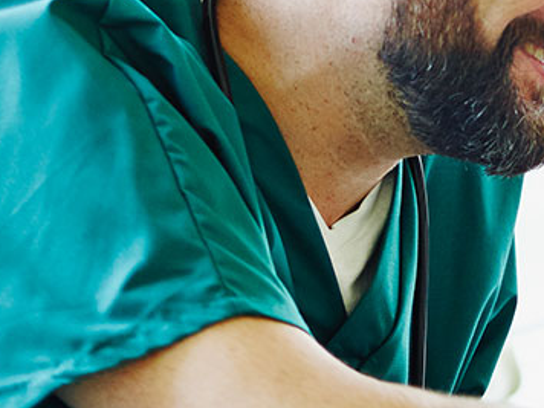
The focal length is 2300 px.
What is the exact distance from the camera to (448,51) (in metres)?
1.37

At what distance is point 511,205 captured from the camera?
1655 millimetres

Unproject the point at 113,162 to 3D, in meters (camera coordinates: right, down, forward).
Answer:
(-0.08, -0.02, 1.21)

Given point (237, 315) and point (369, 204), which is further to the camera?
point (369, 204)

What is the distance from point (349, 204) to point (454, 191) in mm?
127

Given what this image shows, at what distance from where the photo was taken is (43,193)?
1.21m

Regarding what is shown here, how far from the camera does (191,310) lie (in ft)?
3.87

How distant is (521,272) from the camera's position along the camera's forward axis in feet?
11.4

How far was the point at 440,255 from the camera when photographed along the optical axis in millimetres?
1624

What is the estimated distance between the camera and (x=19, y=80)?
1.23 m

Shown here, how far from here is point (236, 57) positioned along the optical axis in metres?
1.45

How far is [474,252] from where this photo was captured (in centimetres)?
163

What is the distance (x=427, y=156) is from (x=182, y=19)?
0.26m

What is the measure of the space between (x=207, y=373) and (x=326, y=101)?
303 mm

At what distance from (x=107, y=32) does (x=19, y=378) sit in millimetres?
219

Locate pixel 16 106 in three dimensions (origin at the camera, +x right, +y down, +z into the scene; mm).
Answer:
(-135, -52, 1224)

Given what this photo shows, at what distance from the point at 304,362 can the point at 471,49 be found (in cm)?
28

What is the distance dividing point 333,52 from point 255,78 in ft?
0.20

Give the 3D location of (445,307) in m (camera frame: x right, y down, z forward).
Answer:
(0.12, 0.07, 1.63)
